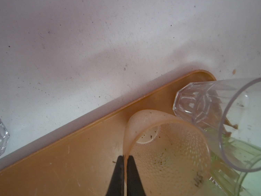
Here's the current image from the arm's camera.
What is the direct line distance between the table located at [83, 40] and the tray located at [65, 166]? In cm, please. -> 17.7
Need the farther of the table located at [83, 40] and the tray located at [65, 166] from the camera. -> tray
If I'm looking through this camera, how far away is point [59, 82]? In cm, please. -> 15.5
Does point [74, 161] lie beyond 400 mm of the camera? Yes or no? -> no
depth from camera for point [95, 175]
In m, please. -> 0.187
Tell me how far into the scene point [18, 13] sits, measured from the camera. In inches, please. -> 5.3
